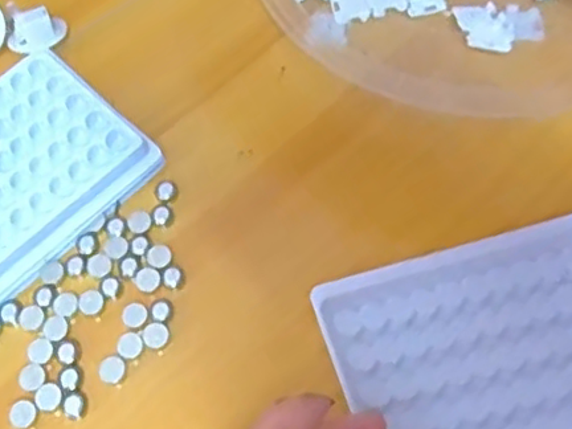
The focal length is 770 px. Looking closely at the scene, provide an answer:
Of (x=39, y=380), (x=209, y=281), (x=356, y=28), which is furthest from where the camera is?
(x=356, y=28)

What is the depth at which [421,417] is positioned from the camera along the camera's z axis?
1.064 ft

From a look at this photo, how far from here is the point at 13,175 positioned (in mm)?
347

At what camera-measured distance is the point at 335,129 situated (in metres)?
0.379

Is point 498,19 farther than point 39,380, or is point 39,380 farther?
point 498,19

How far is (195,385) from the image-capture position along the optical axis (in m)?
0.336

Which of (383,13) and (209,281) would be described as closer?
(209,281)

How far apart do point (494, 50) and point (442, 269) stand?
0.119 metres

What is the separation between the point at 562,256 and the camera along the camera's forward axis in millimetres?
355

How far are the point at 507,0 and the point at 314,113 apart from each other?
12.2 centimetres

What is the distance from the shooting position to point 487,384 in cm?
33.0

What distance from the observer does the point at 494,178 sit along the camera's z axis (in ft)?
1.221

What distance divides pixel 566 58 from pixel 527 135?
0.177ft

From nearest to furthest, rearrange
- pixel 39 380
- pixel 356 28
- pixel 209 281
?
pixel 39 380 < pixel 209 281 < pixel 356 28

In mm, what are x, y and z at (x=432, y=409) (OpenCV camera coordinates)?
(58, 78, 326)

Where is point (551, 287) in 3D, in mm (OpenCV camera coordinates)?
(113, 31, 351)

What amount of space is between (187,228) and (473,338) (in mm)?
134

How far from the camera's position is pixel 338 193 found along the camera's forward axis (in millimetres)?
372

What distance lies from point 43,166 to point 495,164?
0.212 metres

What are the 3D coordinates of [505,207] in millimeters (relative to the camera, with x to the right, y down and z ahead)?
(99, -4, 369)

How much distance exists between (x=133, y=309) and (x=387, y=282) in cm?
11.2

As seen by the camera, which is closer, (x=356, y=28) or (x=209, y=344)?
(x=209, y=344)

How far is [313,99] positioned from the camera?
38.4 cm
